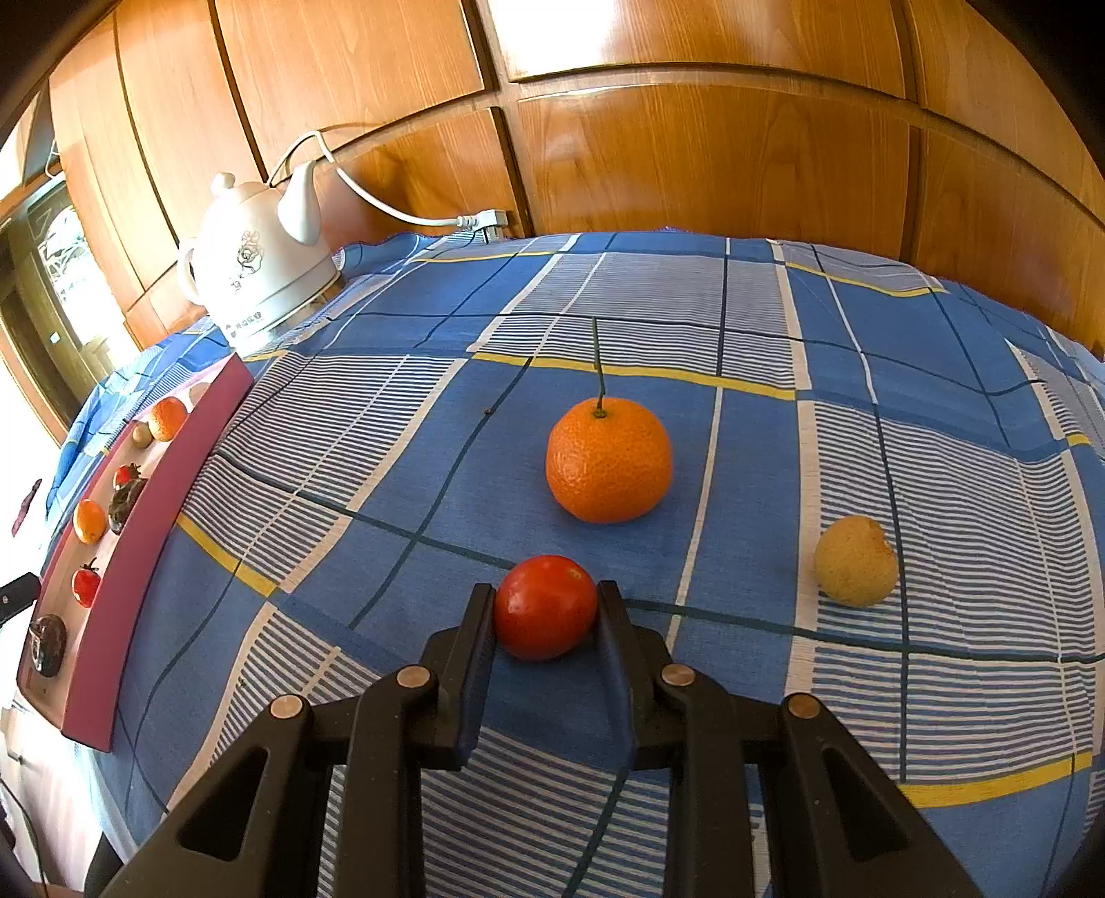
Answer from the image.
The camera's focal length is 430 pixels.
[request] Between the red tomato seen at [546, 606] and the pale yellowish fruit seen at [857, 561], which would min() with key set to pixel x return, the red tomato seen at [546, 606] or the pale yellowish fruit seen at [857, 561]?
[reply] the red tomato
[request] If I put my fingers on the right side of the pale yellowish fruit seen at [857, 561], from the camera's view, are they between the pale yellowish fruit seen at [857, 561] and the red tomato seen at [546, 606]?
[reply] no
